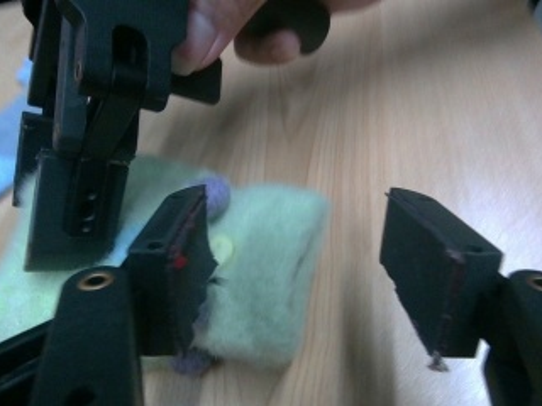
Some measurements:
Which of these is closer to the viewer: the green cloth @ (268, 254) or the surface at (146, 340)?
The surface at (146, 340) is closer.
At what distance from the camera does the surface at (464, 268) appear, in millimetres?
I'd estimate 70mm.
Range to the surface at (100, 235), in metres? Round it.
Depth: 0.11m.
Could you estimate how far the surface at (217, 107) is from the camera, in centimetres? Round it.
The surface at (217, 107) sits about 22cm away.
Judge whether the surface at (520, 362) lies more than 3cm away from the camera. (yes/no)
Yes.
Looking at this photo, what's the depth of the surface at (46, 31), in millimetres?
Looks like 130mm.
